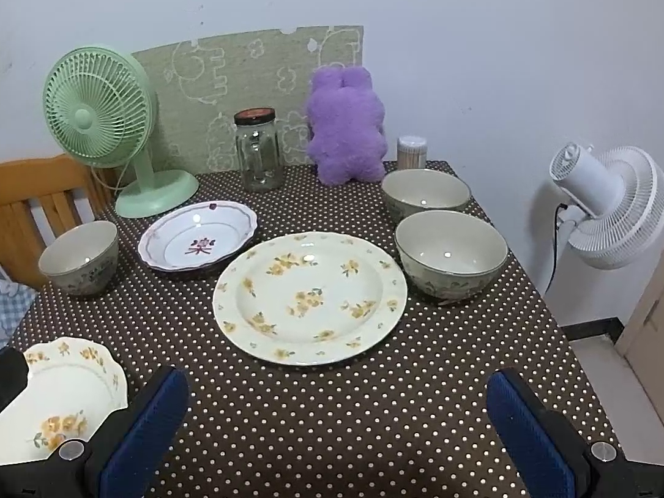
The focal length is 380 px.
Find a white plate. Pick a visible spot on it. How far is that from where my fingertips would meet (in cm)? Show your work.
Where the fingertips would meet: at (339, 368), depth ≈ 12.9 cm
White plate: at (313, 297), depth ≈ 42.6 cm
Forward = object depth − fingertip depth = 42.6 − 12.9 = 29.7 cm
Right of the fingertips ≈ -2.7 cm
Down from the fingertips ≈ 0.1 cm
Total distance = √(forward² + right² + down²) = √(29.7² + (-2.7)² + 0.1²) = 29.8 cm
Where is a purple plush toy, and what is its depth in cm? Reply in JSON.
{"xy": [347, 147], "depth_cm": 62.2}
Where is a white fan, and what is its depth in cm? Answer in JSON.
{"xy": [615, 216], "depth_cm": 61.4}
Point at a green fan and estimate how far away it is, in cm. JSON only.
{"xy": [99, 98], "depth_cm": 43.4}
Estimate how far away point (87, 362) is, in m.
0.321
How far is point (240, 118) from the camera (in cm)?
57.8
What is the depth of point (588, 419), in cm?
28.1
